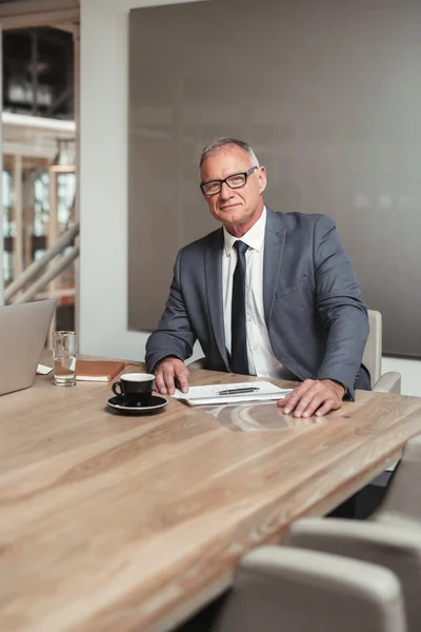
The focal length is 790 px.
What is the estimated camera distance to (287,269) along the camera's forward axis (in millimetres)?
2684

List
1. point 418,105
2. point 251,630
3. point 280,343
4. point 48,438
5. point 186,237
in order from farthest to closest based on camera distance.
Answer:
1. point 186,237
2. point 418,105
3. point 280,343
4. point 48,438
5. point 251,630

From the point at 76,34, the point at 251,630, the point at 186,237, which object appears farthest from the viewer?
the point at 76,34

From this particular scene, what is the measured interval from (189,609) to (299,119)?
310 cm

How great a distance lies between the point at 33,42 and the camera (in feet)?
32.8

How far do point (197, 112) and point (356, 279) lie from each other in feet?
5.99

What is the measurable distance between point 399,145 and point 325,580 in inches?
114

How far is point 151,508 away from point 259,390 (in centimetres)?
90

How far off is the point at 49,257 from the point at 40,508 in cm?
401

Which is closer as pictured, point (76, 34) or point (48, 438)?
point (48, 438)

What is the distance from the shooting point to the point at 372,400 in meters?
2.12

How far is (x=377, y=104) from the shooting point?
365cm

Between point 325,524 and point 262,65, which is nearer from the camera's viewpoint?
point 325,524

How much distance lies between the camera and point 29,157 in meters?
10.9

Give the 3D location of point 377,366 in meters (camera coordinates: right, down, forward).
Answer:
(0.60, 0.18, 2.84)

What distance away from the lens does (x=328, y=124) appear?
12.4 ft

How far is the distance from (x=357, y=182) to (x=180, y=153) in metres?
1.00

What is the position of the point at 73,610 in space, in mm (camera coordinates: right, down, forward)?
(-161, 346, 933)

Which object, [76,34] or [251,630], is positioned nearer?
[251,630]

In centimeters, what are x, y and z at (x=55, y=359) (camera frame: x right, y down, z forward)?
(-44, 12, 223)

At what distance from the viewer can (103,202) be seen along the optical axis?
14.8 ft

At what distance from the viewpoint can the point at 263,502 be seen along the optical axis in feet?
4.34

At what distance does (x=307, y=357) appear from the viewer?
8.79 feet
